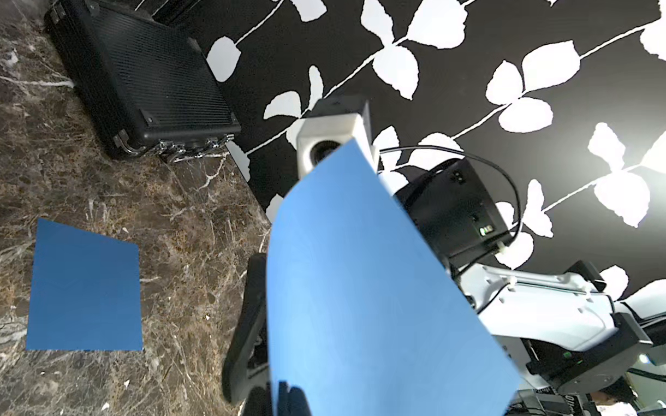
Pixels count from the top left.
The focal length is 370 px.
Question: Depth order question: does pixel column 28, row 29 come after pixel column 468, row 99 going away from the camera? (yes/no)
Answer: No

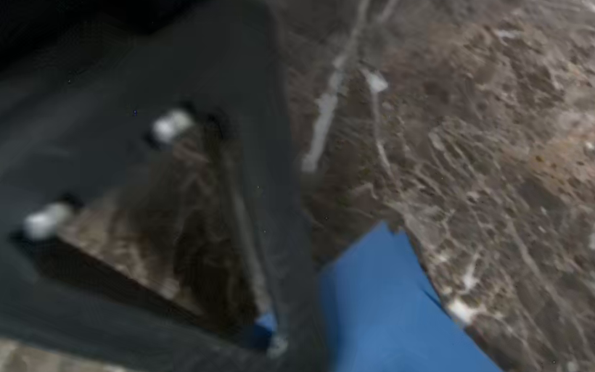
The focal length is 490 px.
Question: Depth order question: does pixel column 470, row 102 come after pixel column 334, row 360 going away from the camera? (yes/no)
Answer: Yes

